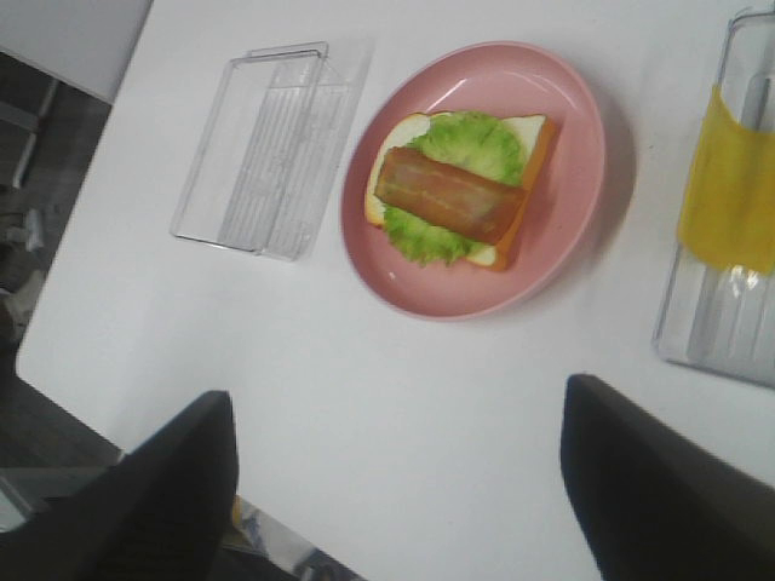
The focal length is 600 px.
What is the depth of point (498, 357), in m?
0.409
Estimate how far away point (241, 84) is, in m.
0.668
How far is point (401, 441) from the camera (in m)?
0.435
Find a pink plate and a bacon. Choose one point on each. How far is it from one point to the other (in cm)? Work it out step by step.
Pink plate: at (504, 79), depth ≈ 45.4 cm
Bacon: at (475, 206), depth ≈ 41.2 cm
Gap across the image ≈ 10.3 cm
Depth gap = 45.4 - 41.2 = 4.2 cm
Straight-line distance = √(gap across the image² + depth gap²) = √(10.3² + 4.2²) = 11.1 cm
